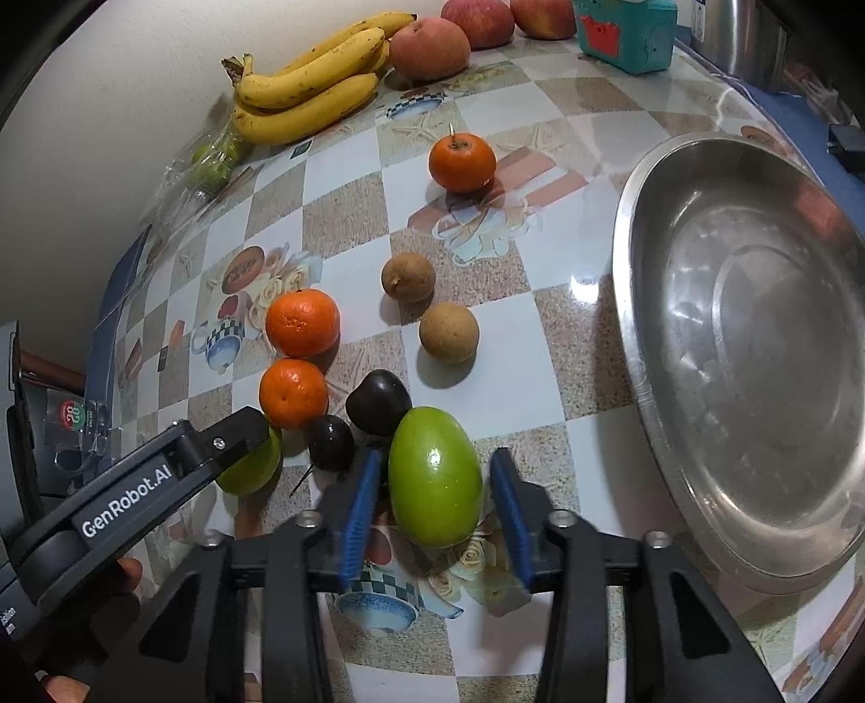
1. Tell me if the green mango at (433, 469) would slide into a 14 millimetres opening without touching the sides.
no
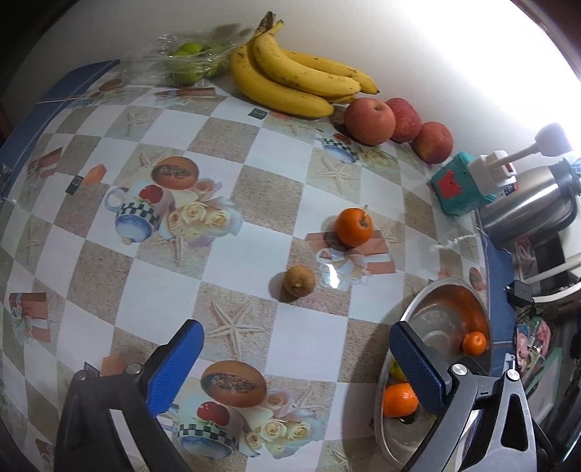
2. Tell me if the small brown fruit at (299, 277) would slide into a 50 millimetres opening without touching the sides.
yes
